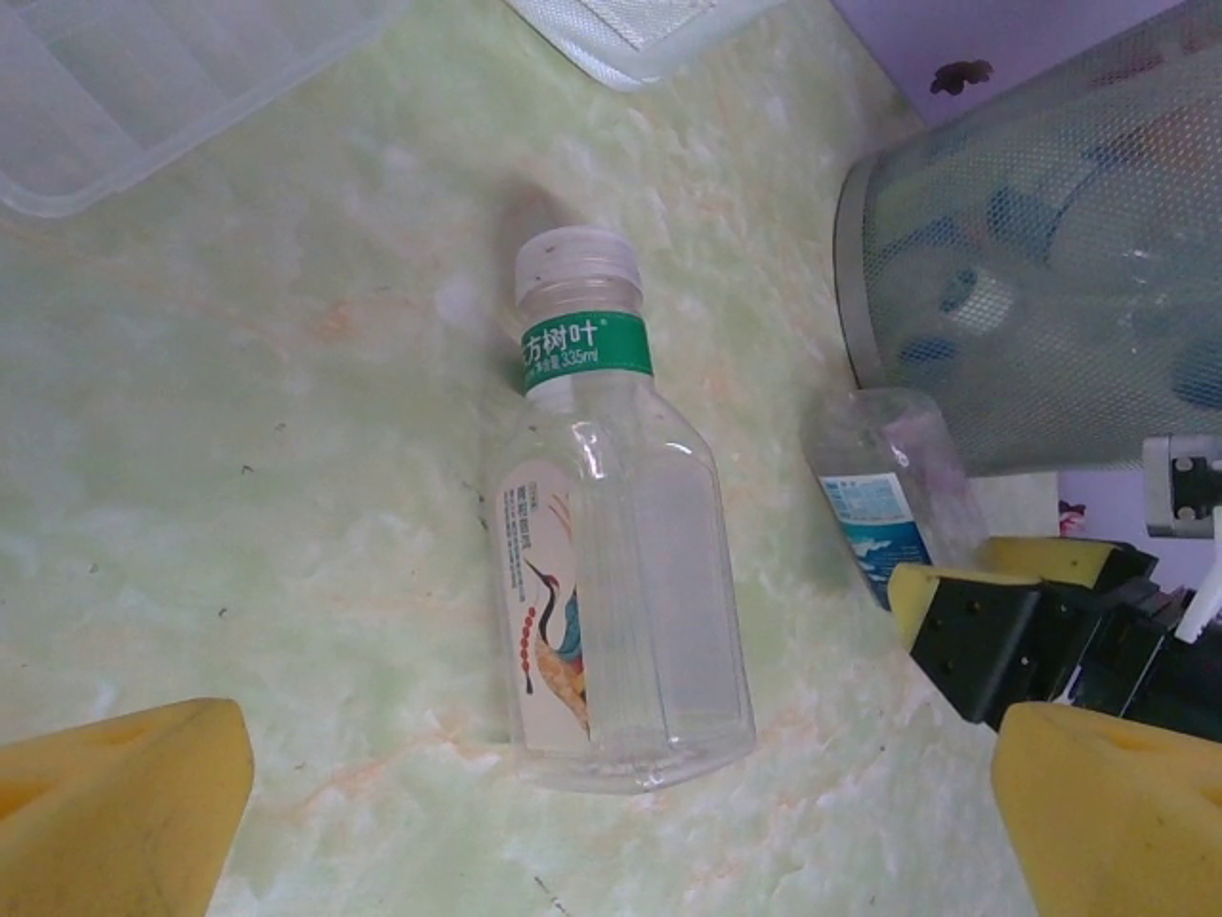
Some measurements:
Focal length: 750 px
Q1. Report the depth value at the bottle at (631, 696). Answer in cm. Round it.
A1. 19 centimeters from the camera.

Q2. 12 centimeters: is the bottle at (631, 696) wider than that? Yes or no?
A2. No.

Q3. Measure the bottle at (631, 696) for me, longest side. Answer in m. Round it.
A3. Around 0.16 meters, longest side.

